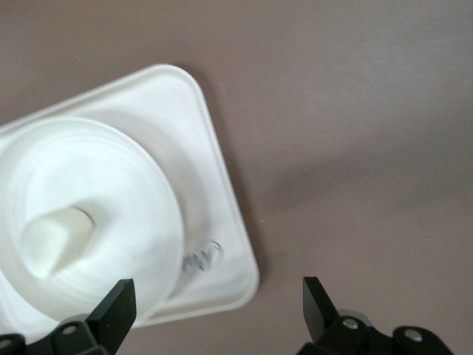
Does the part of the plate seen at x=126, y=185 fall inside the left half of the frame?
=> Yes
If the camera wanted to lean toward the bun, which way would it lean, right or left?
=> Left
